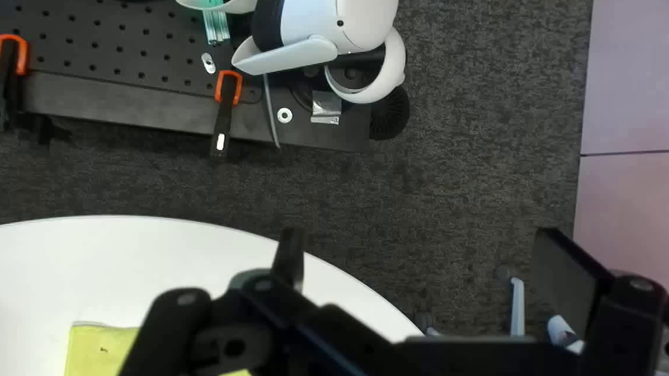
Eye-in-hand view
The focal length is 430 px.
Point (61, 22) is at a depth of 54.2 centimetres.
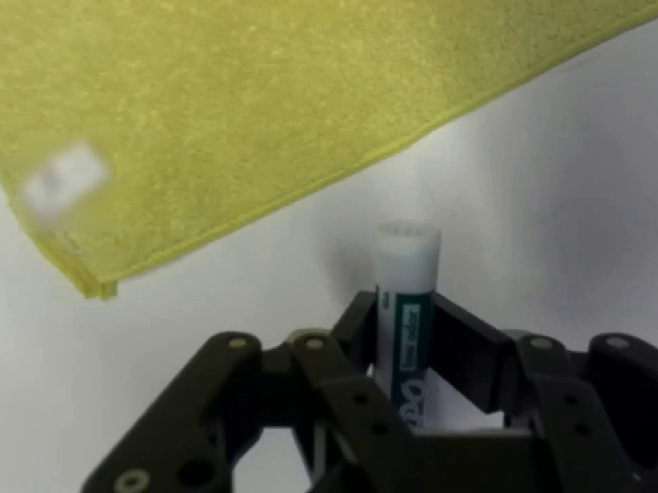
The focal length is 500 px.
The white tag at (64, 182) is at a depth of 19.4 centimetres.
